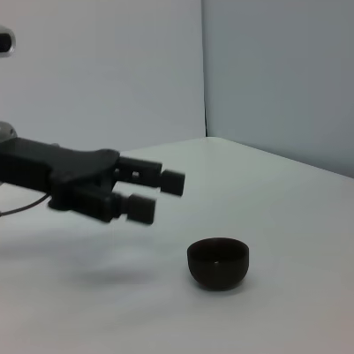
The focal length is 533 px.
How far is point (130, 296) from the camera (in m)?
0.432
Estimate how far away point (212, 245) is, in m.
0.455
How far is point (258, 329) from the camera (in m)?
0.378
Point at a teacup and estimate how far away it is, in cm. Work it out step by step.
Position in the image: (218, 261)
Opposite edges: (188, 264), (248, 264)
Apparent size = 248 - 188 = 60 px
True size ≈ 4.8 cm
Distance = focal length × true size / apparent size = 533 × 4.8 / 60 = 42.6 cm
